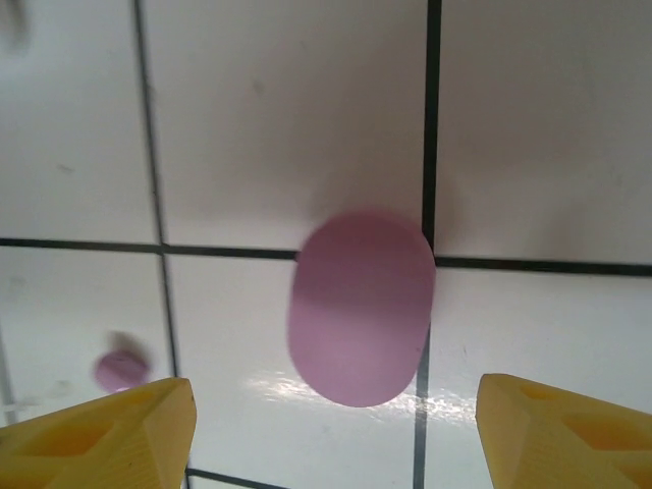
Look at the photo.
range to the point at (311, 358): 12.2 centimeters
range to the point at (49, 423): 7.0 centimeters
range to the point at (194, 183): 14.6 centimeters
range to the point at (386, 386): 11.8 centimeters
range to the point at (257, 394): 15.8 centimeters
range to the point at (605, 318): 11.9 centimeters
